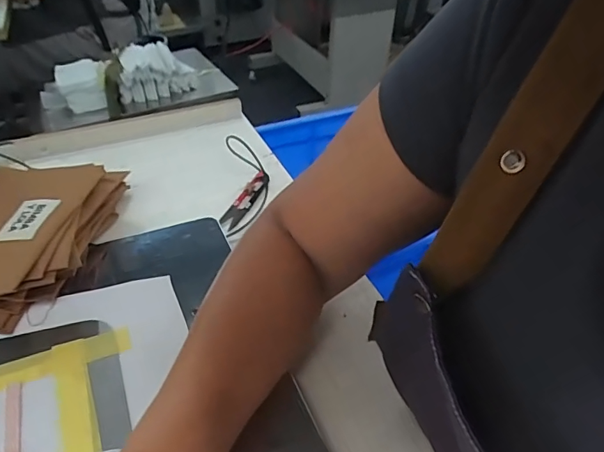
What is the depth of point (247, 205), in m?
0.541
